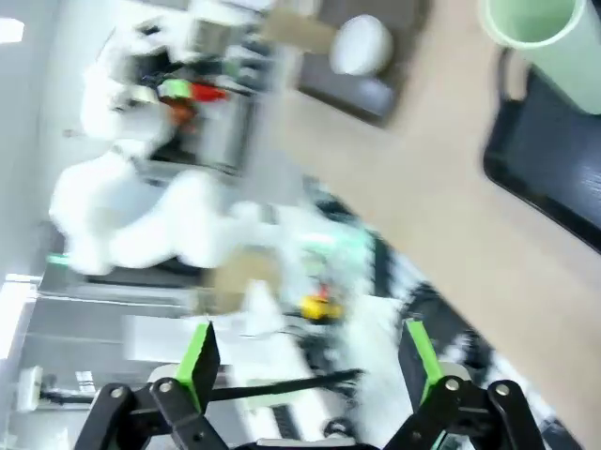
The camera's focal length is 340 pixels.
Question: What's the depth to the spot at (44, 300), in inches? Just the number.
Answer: 98.5

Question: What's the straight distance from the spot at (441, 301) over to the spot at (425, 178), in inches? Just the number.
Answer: 9.4

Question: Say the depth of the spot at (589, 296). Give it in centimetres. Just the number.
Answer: 24.8

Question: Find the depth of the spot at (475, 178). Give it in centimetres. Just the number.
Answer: 38.8

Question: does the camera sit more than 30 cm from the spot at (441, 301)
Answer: Yes.

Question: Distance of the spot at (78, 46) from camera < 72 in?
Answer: No.

